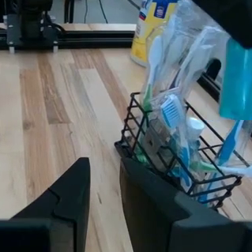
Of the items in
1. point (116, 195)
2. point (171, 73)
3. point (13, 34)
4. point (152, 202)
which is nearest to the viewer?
point (152, 202)

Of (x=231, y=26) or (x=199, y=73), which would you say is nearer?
(x=231, y=26)

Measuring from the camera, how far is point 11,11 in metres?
0.614

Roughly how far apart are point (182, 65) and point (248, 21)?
0.099 m

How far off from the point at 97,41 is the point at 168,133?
46.5 centimetres

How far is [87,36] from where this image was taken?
2.274 ft

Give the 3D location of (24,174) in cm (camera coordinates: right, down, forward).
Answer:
(-14.1, 6.7, 33.9)

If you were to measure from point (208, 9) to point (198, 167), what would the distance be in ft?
0.505

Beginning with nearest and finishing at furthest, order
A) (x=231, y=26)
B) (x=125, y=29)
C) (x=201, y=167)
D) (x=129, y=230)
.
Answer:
(x=129, y=230)
(x=231, y=26)
(x=201, y=167)
(x=125, y=29)

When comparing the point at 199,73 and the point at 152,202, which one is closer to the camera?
the point at 152,202

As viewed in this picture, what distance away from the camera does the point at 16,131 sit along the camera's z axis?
15.60 inches

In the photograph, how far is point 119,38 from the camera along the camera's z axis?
0.719 metres

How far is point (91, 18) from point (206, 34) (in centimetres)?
316.4

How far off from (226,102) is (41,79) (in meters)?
0.401

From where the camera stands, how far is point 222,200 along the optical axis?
32.3 centimetres

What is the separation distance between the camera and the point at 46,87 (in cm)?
50.5

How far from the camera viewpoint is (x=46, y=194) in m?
0.068

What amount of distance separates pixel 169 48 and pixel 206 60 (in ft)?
0.139

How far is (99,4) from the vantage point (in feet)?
11.153

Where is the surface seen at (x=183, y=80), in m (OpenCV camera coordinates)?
(0.065, -0.052, 0.314)

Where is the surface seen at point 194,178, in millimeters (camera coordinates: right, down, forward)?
(70, 55, 285)

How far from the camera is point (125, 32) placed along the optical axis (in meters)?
0.739

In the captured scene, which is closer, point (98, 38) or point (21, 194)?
point (21, 194)
